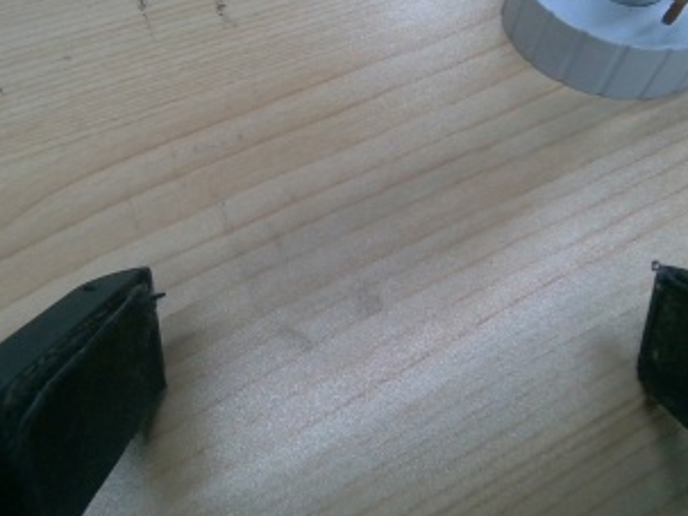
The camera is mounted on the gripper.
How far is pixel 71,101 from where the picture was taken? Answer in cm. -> 12.9 cm.
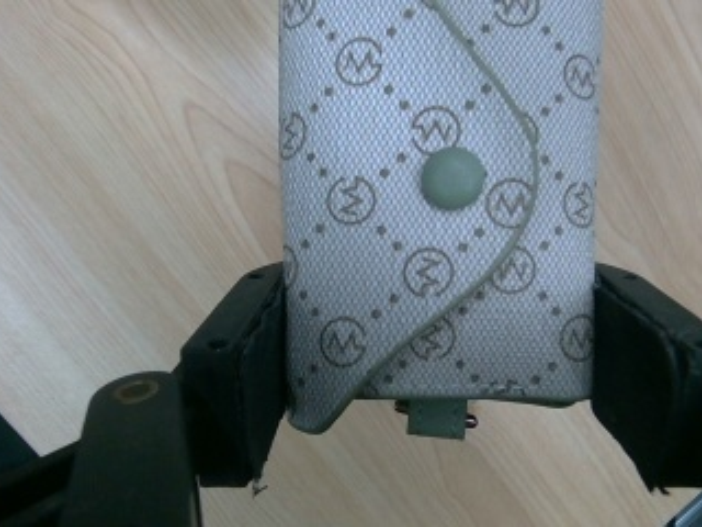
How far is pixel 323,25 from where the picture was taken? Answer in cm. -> 8.0 cm.
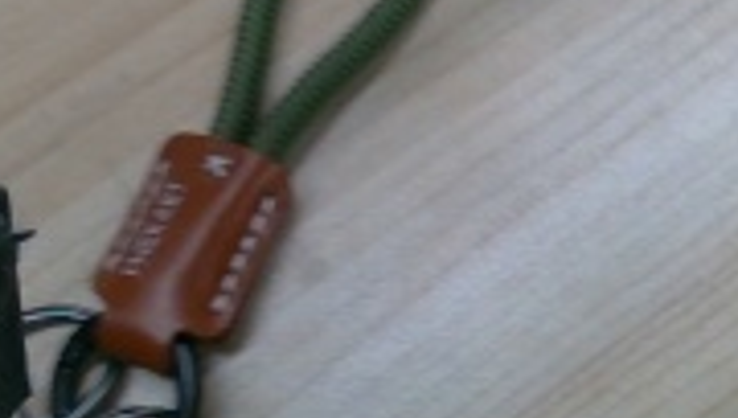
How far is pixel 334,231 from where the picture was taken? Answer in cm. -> 16.0 cm.
